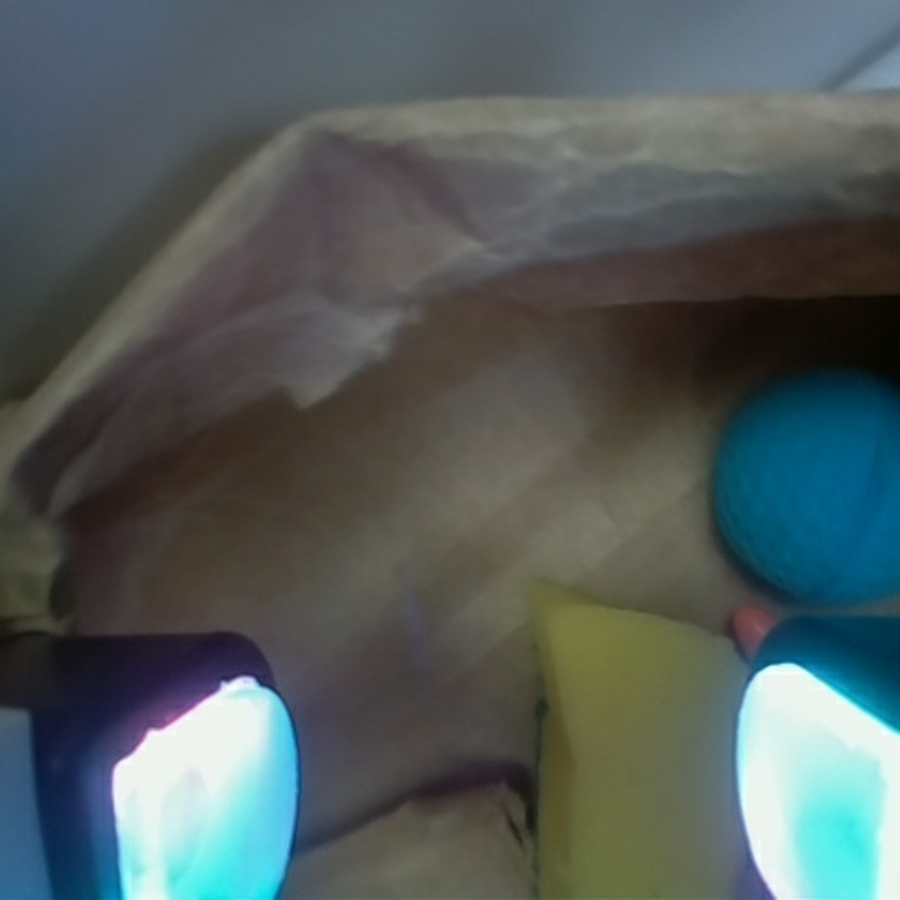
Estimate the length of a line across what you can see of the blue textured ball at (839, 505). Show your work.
Physical size ≈ 3.7 cm
Edges: (839, 370), (839, 602)
Size in the image = 602 − 370 = 232 px
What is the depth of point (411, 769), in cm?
11.7
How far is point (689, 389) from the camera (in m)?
0.124
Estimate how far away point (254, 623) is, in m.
0.113
